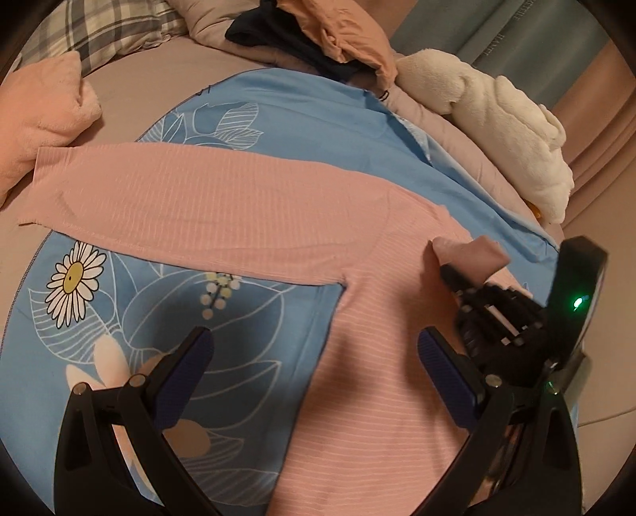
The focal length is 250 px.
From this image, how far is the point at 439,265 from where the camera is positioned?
10.18 inches

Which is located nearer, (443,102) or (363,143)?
(363,143)

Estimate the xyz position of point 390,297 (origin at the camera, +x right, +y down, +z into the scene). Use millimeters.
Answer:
(67, 33, 213)

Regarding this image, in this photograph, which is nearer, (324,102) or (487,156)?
(324,102)

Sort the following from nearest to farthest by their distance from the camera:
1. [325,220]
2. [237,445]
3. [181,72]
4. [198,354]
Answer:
[198,354] < [237,445] < [325,220] < [181,72]

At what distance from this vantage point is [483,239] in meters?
0.190

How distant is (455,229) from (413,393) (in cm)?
23.9

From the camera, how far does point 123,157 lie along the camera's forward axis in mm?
166

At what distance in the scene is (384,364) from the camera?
7.10 inches

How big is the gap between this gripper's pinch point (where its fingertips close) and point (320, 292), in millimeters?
63

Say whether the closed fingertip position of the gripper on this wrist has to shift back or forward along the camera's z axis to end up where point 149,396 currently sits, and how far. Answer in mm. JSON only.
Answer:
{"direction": "back", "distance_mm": 75}

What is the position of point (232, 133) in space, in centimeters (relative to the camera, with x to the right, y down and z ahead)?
(-9.5, -14.3, 23.4)

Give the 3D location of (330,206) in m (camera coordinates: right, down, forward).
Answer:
(0.012, -0.053, 0.235)

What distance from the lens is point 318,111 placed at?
304 millimetres

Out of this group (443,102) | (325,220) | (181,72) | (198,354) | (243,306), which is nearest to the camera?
(198,354)

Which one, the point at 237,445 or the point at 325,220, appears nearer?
the point at 237,445

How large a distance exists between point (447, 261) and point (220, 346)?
209 millimetres

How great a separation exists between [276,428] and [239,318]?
0.263 ft

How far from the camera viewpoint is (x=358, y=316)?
0.629 ft

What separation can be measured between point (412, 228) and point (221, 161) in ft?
0.727

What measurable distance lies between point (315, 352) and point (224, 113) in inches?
10.83

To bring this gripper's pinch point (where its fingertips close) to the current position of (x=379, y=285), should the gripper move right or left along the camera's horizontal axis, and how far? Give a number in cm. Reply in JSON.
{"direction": "right", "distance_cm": 5.6}

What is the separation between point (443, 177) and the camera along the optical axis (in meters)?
0.339

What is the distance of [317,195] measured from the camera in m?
0.235

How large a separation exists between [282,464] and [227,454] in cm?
3.7

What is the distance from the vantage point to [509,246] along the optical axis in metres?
0.392

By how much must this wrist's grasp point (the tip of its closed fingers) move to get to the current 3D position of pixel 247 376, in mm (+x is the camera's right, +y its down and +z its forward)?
(-46, 40, 11)
